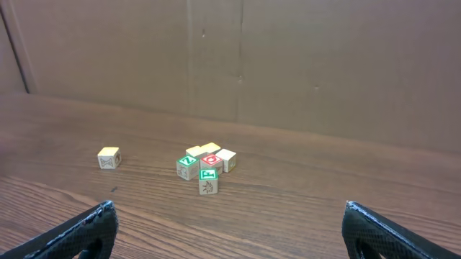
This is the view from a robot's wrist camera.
fingertip plane to the lone yellow cube: 297 millimeters
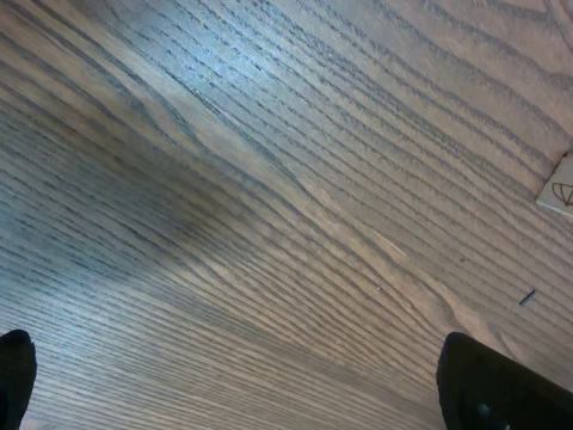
fingertip plane to the umbrella-marked block: 116 millimeters
